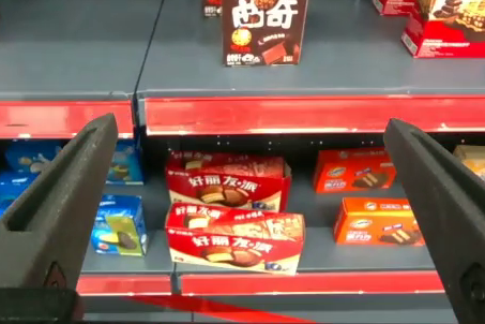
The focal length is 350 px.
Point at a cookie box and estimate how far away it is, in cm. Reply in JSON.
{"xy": [222, 237], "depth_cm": 60.3}
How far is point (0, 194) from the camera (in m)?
0.620
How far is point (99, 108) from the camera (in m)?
0.376
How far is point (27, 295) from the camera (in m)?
0.061
